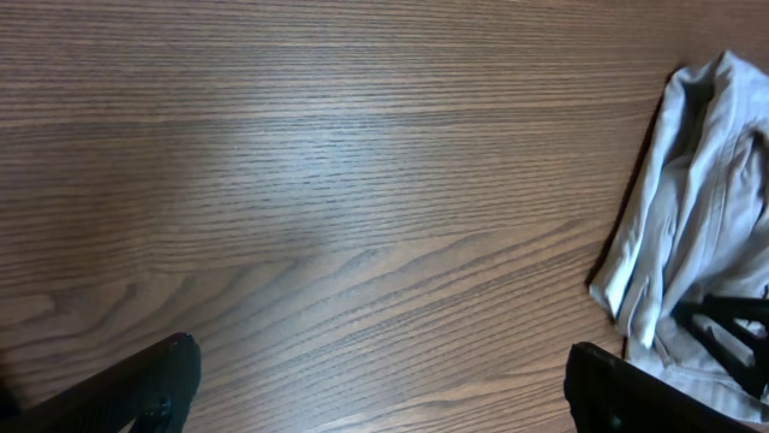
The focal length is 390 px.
how far ahead along the gripper direction is the cloth at (690, 244)
Answer:
9.1 inches
If you want to line up with the cloth at (690, 244), is it a left or a right move?
Answer:
right
